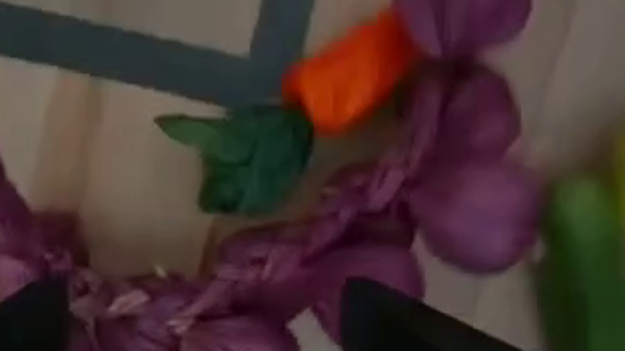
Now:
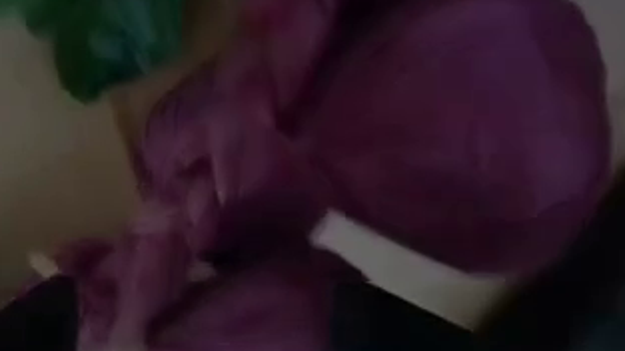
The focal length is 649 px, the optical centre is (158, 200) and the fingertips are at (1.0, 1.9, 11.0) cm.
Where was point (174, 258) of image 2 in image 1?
[228, 293]
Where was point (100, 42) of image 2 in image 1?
[226, 188]
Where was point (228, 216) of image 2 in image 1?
[262, 286]
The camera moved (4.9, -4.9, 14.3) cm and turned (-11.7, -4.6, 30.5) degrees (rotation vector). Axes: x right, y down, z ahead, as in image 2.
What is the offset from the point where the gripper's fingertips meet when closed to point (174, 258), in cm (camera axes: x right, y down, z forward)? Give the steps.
In image 1: (228, 293)
Lens distortion: small
With the camera's turn undone = (228, 293) rotated by (11.7, 4.6, -30.5) degrees = (282, 104)
Parallax in y = 104 − 258 = -154 px
Pixels from centre = 104 − 200 = -96 px
Depth = (focal length × move down − pixels from centre × move ahead) ÷ parallax = (649 × (-4.9) − (-96) × 14.3) ÷ (-154) = (-3180.1 − (-1372.8)) ÷ (-154) = -1807.3 ÷ (-154) = 11.7 cm
Right of the camera = (x − centre x) × depth ÷ focal length = (174 − 158) × 11.7 ÷ 649 = 0.3 cm
Down from the camera = (y − centre y) × depth ÷ focal length = (258 − 200) × 11.7 ÷ 649 = 1.0 cm
Offset = (right, down, depth) − fingertips = (0.3, 1.0, 11.7) − (1.0, 1.9, 11.0) = (-0.7, -0.9, 0.7) cm
Is that point where the fingertips would close? maybe
